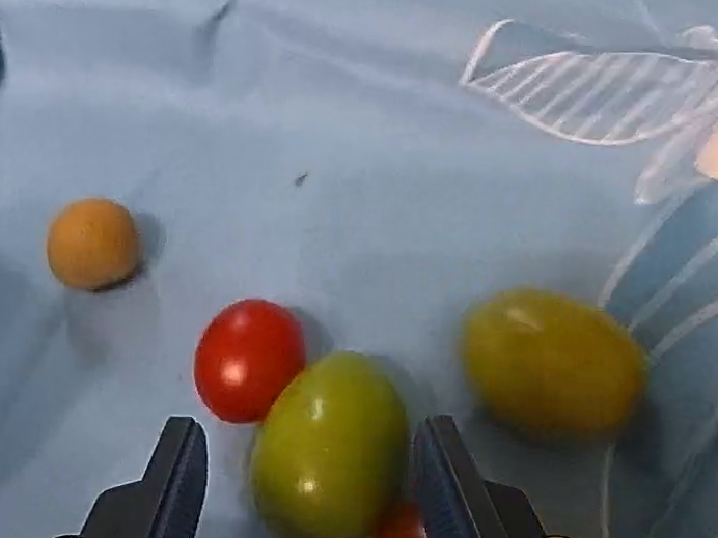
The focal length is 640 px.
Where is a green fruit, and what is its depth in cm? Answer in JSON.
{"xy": [331, 448], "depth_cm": 12.3}
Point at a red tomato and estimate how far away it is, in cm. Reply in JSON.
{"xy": [250, 350], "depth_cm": 14.4}
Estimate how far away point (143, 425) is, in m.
0.155
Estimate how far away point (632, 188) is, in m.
0.174
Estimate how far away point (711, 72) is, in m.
0.169
